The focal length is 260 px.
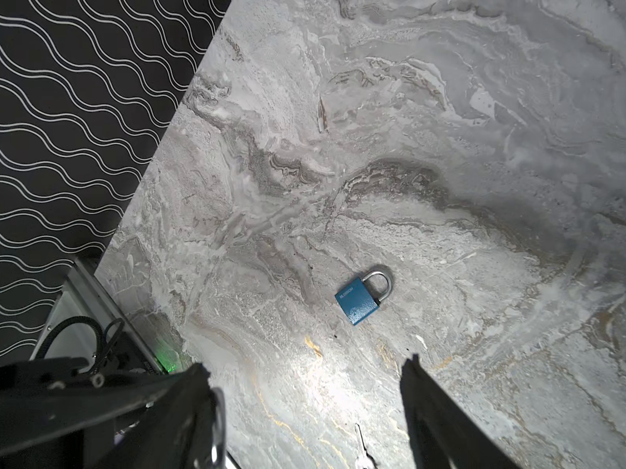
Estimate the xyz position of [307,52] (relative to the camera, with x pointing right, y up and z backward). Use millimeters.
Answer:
(-9, 256, -386)

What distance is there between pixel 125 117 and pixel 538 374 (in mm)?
672

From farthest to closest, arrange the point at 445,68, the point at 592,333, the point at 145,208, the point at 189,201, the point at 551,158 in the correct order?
the point at 145,208 → the point at 189,201 → the point at 445,68 → the point at 551,158 → the point at 592,333

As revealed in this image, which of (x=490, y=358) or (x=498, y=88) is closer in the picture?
(x=490, y=358)

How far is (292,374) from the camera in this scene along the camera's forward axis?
0.32 meters

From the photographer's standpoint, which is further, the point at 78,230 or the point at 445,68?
the point at 78,230

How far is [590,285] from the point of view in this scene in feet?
0.77

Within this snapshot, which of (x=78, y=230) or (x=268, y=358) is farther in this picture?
(x=78, y=230)

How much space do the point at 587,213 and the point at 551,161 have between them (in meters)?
0.05

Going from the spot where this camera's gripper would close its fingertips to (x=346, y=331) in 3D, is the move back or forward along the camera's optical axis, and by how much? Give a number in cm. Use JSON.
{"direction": "forward", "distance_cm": 20.5}

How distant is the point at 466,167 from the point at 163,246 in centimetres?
44.5

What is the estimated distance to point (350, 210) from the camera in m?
0.32

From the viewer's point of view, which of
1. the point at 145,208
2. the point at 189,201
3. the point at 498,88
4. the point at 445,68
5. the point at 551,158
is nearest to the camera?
the point at 551,158

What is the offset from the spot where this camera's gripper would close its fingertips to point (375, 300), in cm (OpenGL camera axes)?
(7.1, -1.9, -19.4)

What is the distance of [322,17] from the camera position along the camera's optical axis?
0.39 m

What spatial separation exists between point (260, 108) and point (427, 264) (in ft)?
1.04

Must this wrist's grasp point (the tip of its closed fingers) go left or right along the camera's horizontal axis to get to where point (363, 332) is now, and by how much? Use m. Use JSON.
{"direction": "right", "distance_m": 0.059}

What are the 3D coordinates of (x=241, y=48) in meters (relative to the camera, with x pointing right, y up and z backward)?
(-0.123, 0.299, -0.439)

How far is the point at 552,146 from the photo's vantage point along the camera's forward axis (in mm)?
259

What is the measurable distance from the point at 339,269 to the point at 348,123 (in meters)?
0.18

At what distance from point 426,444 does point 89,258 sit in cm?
65.8

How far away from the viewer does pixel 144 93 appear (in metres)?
0.48

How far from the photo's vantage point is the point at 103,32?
397mm

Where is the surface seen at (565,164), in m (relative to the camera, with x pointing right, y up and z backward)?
(0.237, 0.062, -0.253)

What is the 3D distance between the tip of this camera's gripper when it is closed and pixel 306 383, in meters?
0.24

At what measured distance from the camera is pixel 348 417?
286 millimetres

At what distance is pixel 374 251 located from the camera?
0.998 feet
